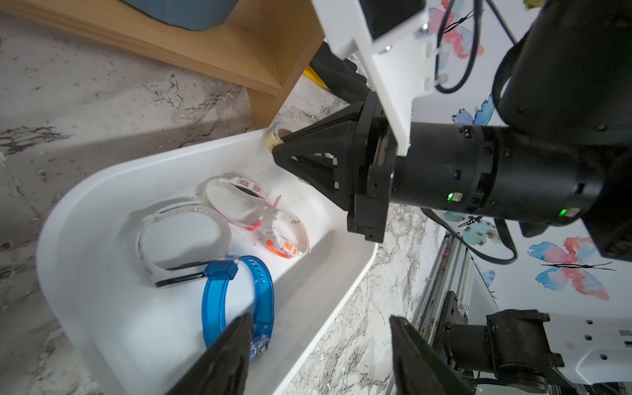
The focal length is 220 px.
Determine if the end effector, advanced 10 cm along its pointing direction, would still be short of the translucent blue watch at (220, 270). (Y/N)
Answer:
N.
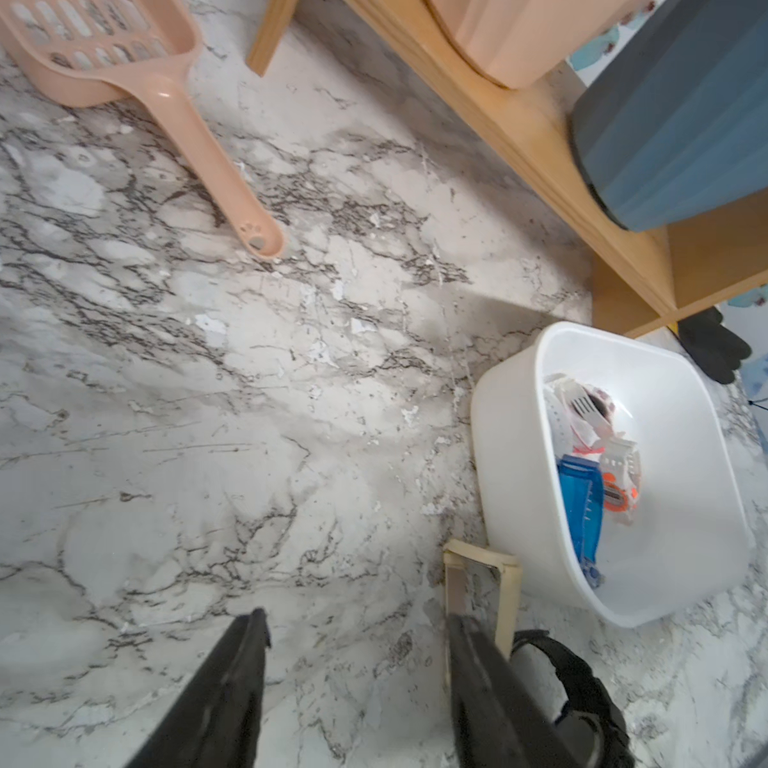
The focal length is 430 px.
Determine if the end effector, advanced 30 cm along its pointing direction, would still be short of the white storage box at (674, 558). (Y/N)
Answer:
N.
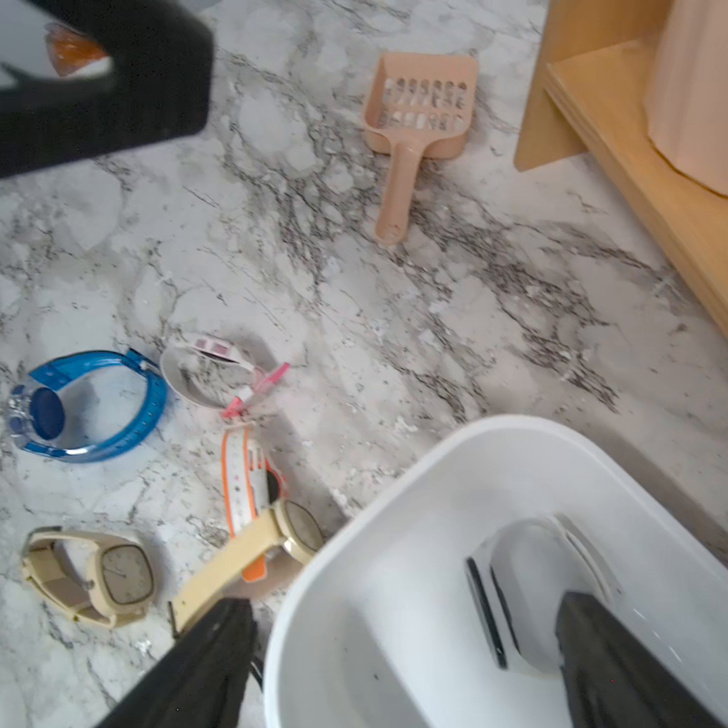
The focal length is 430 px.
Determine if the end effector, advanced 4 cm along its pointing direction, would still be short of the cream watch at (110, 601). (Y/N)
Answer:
Y.
